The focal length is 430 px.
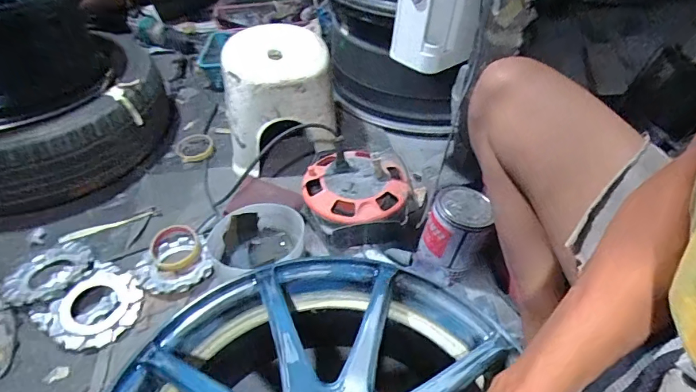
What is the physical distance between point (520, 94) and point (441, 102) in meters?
0.538

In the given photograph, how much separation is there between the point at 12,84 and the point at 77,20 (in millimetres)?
207

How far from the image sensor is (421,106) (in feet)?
3.355

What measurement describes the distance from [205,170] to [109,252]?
25.8 centimetres

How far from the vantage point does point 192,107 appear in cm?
107.5

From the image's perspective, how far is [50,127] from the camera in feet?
2.528

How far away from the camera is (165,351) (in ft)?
1.482

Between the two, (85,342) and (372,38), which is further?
(372,38)

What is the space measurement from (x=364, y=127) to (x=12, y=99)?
709mm

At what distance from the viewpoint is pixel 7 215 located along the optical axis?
81.9 centimetres

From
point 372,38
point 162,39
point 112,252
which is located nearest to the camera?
point 112,252

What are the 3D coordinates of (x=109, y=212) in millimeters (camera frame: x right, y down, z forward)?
(-474, 33, 847)

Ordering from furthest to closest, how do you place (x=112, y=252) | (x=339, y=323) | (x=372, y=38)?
(x=372, y=38) > (x=112, y=252) > (x=339, y=323)

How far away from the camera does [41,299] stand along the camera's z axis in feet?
2.227

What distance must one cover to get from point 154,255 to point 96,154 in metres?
0.240

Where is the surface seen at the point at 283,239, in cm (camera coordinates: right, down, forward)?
(-11.6, 7.9, 77.1)

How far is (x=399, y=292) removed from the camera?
1.663ft

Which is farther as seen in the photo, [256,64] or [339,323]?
[256,64]

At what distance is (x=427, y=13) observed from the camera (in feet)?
2.058

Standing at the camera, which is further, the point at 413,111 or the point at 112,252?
the point at 413,111

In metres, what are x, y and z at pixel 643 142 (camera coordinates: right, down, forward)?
(0.299, -0.054, 0.432)

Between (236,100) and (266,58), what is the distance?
0.389 feet

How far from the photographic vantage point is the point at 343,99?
3.550 feet
